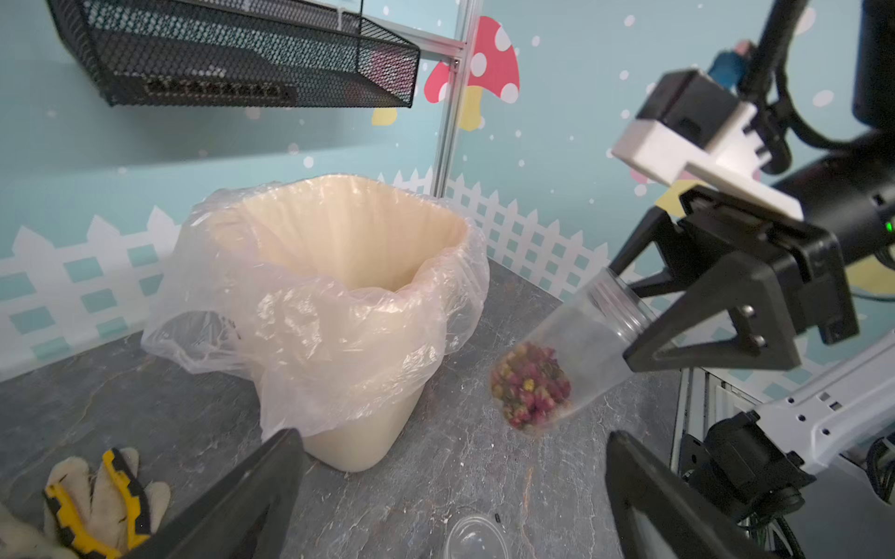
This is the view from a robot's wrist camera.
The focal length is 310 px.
I need to line up with the tea at (530, 385). How far sideways? (in cm) Answer: Should be 5.8 cm right.
What is the projected distance from the fingertips to the tea at (530, 385) along the approach direction? (in cm) Answer: 10.8 cm along the approach axis.
